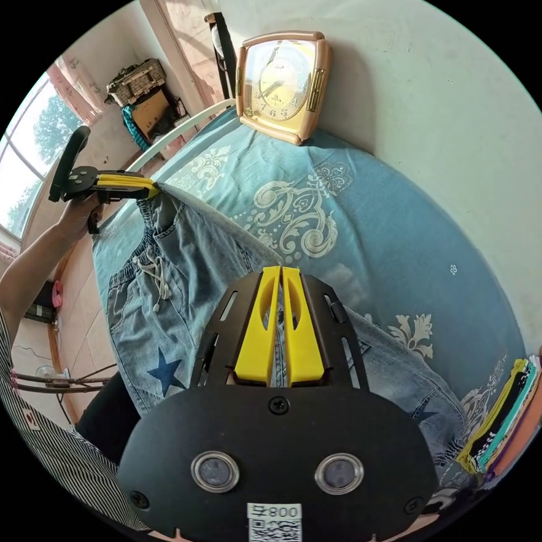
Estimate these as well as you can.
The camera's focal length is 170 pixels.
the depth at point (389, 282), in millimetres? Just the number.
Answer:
293
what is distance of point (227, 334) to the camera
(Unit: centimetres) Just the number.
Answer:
7.3
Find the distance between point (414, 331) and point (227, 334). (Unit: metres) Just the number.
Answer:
0.363
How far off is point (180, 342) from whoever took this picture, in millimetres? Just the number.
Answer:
335
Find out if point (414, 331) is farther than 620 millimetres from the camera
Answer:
no
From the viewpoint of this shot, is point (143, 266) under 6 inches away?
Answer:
no
